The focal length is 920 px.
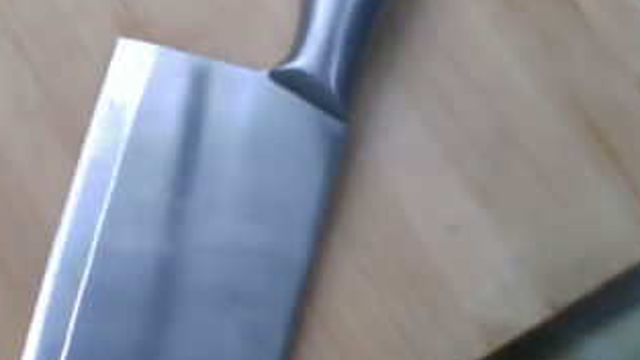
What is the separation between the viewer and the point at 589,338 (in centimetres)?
30.1

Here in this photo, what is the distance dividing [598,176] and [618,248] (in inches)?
0.89

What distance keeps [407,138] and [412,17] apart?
0.040m

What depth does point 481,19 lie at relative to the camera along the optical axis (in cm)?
30.6

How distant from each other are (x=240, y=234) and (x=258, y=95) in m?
0.045

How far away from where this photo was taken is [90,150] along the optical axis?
11.83 inches

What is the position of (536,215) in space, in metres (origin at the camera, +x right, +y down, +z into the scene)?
(0.066, 0.011, 0.293)

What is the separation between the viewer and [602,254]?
290mm

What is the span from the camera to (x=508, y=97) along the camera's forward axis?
0.987ft

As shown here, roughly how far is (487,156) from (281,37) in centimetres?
7.7

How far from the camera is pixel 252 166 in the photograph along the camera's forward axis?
0.958 feet

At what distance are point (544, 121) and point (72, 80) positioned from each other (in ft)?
0.505

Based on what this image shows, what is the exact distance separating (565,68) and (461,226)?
5.9cm

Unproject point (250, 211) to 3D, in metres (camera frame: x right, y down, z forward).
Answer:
(-0.022, 0.010, 0.290)

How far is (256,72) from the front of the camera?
0.297 meters

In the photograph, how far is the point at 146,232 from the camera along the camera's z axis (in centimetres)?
29.2

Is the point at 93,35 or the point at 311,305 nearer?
the point at 311,305

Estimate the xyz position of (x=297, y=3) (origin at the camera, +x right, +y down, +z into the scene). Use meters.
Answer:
(-0.008, -0.058, 0.310)

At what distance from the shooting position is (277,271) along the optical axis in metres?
0.287

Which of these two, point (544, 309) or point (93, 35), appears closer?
point (544, 309)

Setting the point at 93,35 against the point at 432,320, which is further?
the point at 93,35
